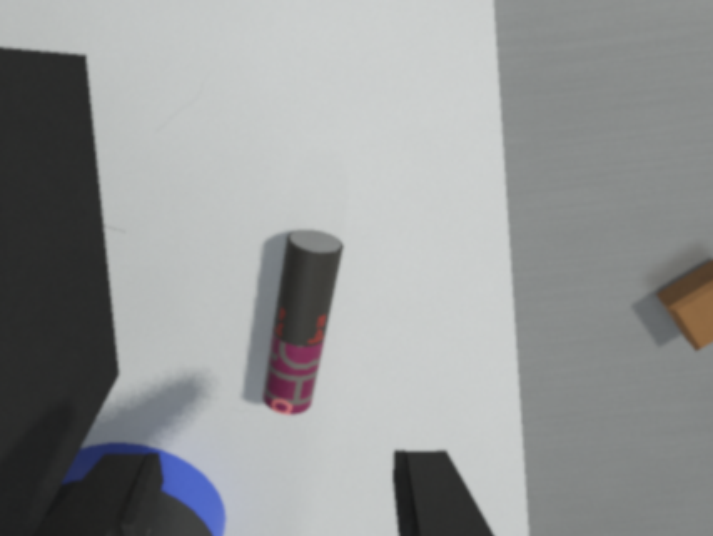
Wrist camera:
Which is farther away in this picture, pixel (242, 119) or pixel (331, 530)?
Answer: pixel (331, 530)
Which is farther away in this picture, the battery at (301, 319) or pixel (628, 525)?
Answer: pixel (628, 525)
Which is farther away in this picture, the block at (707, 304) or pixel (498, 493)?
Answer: pixel (498, 493)
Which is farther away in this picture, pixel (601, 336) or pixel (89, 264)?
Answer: pixel (601, 336)
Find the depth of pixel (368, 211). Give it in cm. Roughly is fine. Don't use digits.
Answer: seventeen centimetres
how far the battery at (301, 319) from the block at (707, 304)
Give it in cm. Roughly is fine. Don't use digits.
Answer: eleven centimetres
